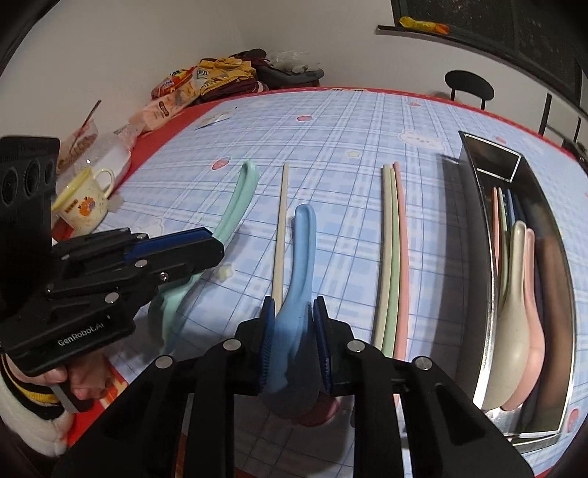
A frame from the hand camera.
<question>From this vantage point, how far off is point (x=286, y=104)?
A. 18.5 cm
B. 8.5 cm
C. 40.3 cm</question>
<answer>C. 40.3 cm</answer>
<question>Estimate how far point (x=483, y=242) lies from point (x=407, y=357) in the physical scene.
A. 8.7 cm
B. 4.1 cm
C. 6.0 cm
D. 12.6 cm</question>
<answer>A. 8.7 cm</answer>
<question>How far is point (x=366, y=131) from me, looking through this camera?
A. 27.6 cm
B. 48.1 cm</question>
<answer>A. 27.6 cm</answer>
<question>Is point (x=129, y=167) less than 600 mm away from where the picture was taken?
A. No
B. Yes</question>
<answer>B. Yes</answer>
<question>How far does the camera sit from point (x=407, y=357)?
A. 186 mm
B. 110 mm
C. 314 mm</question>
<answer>B. 110 mm</answer>
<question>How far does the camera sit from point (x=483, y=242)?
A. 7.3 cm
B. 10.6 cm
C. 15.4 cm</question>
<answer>B. 10.6 cm</answer>
